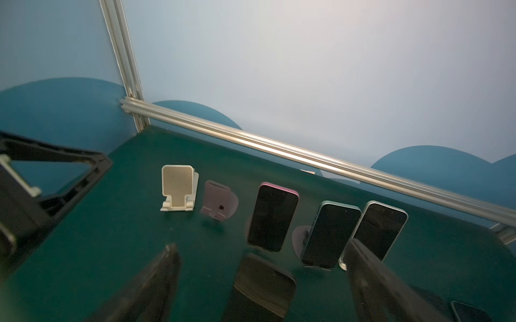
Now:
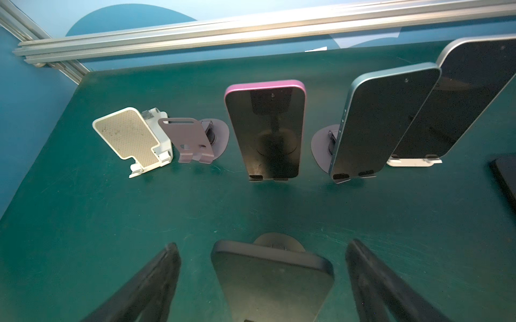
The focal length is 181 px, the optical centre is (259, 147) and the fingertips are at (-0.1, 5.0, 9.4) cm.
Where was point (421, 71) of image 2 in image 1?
[353, 209]
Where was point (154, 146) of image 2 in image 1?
[188, 195]
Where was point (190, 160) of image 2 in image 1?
[207, 214]
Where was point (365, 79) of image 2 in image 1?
[327, 203]
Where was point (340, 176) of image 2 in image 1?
[307, 262]
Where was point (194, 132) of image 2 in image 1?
[222, 196]
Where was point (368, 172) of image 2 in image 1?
[326, 266]
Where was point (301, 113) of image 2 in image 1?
[291, 210]
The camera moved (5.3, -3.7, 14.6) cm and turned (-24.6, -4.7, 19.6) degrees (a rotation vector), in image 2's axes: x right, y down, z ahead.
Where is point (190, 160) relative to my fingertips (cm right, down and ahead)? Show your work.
Match in image 1: (207, 214)
Lens distortion: small
With the camera's turn undone = (207, 214) rotated by (24.6, 4.7, -19.6) degrees = (236, 144)
Parallax in x = 236 - 190 = 46 px
Pixels from centre = 236 - 259 = -23 px
Depth = (focal length * move right - pixels from centre * move ahead) / parallax = (181 * 5.3 - (-23) * 14.6) / 46 = (959.3 - (-335.8)) / 46 = 1295.1 / 46 = 28.2 cm
Right of the camera = (x - centre x) * depth / focal length = (190 - 259) * 28.2 / 181 = -10.8 cm
Down from the camera = (y - centre y) * depth / focal length = (160 - 147) * 28.2 / 181 = 2.0 cm
Offset = (right, down, depth) - fingertips = (-10.8, 2.0, 28.2) - (-0.1, 5.0, 9.4) = (-10.7, -3.0, 18.8) cm
Between the fingers? no
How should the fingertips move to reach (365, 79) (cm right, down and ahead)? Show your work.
Match in image 1: (327, 203)
Lens distortion: small, but non-square pixels can throw off triangulation
Depth ≈ 14.3 cm
Right of the camera ≈ 8.3 cm
Down from the camera ≈ -5.0 cm
Offset = (right, down, depth) - fingertips = (8.3, -5.0, 14.3) - (-0.1, 5.0, 9.4) = (8.4, -10.0, 4.9) cm
Between the fingers? no
